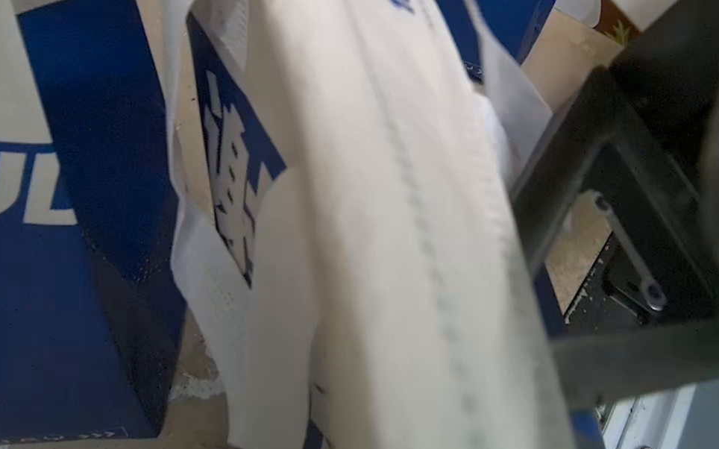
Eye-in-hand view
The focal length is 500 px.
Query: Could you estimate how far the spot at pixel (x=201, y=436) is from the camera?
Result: 29.9 cm.
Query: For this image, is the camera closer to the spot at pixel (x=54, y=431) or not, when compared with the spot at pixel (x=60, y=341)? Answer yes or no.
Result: No.
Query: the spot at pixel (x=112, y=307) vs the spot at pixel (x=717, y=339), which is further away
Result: The spot at pixel (x=112, y=307).
